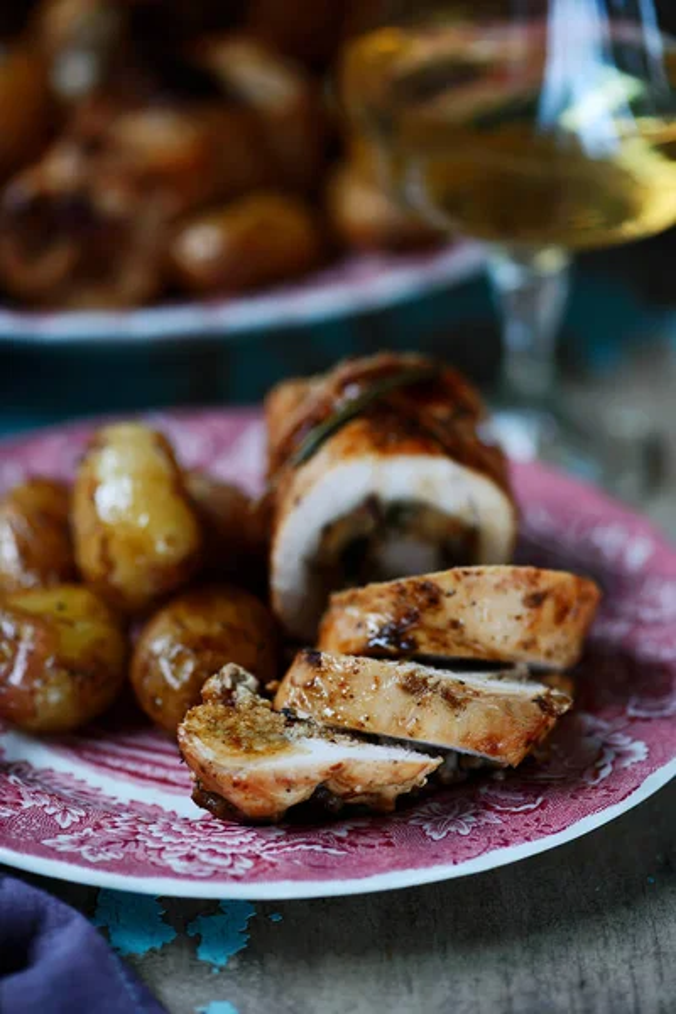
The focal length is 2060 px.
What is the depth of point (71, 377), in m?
0.765
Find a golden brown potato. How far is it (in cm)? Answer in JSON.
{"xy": [134, 517], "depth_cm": 52.7}
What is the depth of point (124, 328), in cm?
70.8
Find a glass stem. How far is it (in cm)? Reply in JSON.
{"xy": [529, 320], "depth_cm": 72.5}
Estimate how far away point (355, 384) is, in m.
0.556
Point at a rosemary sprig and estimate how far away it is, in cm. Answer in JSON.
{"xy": [357, 409], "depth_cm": 53.8}
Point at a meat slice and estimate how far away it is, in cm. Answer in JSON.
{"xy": [425, 705], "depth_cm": 46.5}
